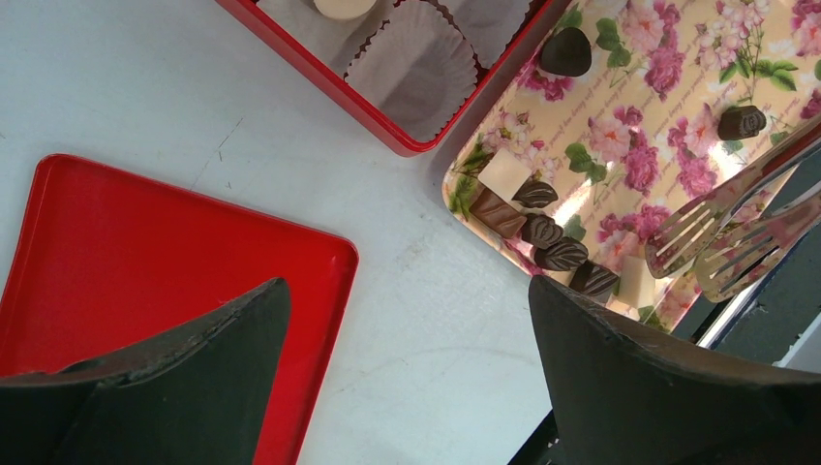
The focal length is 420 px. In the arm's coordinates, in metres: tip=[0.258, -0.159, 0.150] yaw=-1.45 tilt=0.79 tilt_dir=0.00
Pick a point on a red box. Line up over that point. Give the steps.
Red box: pixel (272, 36)
Spot straight below the gripper: (384, 238)
Offset right in the picture: about -0.063 m
Offset up in the picture: about 0.117 m
Picture right, in the arm's axes = (cos(yaw), sin(yaw)) = (cos(-1.45), sin(-1.45)) = (0.121, -0.993)
Picture up, in the arm's axes = (-sin(yaw), cos(yaw)) = (0.993, 0.121)
Move = offset right * picture right + offset up * picture up = -0.063 * (0.121, -0.993) + 0.117 * (0.993, 0.121) = (0.109, 0.077) m
Goal = tip + move = (0.258, -0.159) + (0.109, 0.077) = (0.367, -0.082) m
Length of the move = sqrt(0.109^2 + 0.077^2) = 0.133 m
Lined up to begin with (within 0.02 m)? 0.133 >= 0.02, so no
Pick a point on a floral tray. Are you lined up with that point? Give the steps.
Floral tray: pixel (608, 130)
Spot straight below the gripper: (384, 238)
Offset right in the picture: about 0.162 m
Offset up in the picture: about 0.076 m
Picture right, in the arm's axes = (cos(yaw), sin(yaw)) = (cos(-1.45), sin(-1.45)) = (0.121, -0.993)
Picture up, in the arm's axes = (-sin(yaw), cos(yaw)) = (0.993, 0.121)
Move = offset right * picture right + offset up * picture up = 0.162 * (0.121, -0.993) + 0.076 * (0.993, 0.121) = (0.095, -0.152) m
Goal = tip + move = (0.258, -0.159) + (0.095, -0.152) = (0.353, -0.311) m
Length of the move = sqrt(0.095^2 + (-0.152)^2) = 0.179 m
Lined up (within 0.02 m)? 0.179 >= 0.02, so no
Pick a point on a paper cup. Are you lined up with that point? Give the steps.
Paper cup: pixel (411, 73)
Spot straight below the gripper: (384, 238)
Offset right in the picture: about 0.018 m
Offset up in the picture: about 0.111 m
Picture right, in the arm's axes = (cos(yaw), sin(yaw)) = (cos(-1.45), sin(-1.45)) = (0.121, -0.993)
Picture up, in the arm's axes = (-sin(yaw), cos(yaw)) = (0.993, 0.121)
Move = offset right * picture right + offset up * picture up = 0.018 * (0.121, -0.993) + 0.111 * (0.993, 0.121) = (0.112, -0.004) m
Goal = tip + move = (0.258, -0.159) + (0.112, -0.004) = (0.370, -0.163) m
Length of the move = sqrt(0.112^2 + (-0.004)^2) = 0.112 m
Lined up (within 0.02 m)? 0.112 >= 0.02, so no
